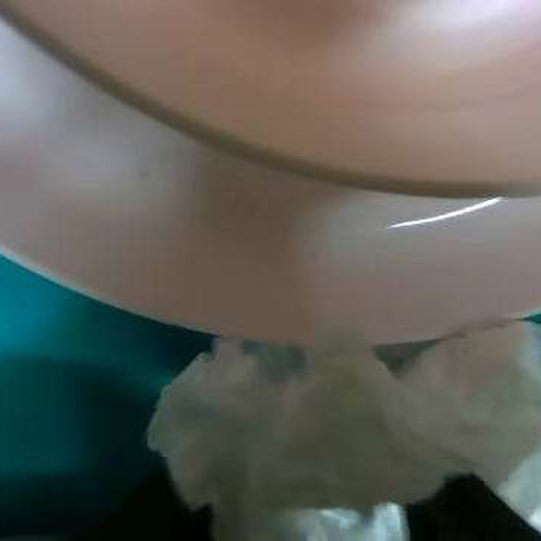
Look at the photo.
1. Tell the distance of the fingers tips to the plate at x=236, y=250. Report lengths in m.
0.04 m in a straight line.
